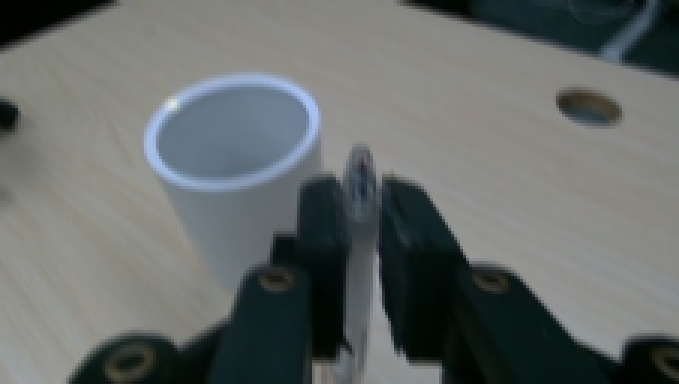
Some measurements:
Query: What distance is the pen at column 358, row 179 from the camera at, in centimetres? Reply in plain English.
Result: Maybe 9 centimeters.
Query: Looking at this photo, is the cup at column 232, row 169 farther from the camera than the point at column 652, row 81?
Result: no
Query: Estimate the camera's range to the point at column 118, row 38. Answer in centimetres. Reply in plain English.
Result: The depth is 47 centimeters.
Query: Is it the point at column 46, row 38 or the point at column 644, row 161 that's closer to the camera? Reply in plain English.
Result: The point at column 644, row 161 is nearer.
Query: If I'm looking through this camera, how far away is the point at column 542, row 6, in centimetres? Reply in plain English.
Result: I'd say 183 centimeters.
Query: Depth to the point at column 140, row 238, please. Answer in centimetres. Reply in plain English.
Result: It's 28 centimeters away.
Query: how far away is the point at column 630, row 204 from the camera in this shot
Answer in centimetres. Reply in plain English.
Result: Somewhere near 29 centimeters.
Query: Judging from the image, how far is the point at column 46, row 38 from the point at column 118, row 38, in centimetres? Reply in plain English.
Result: Approximately 9 centimeters.
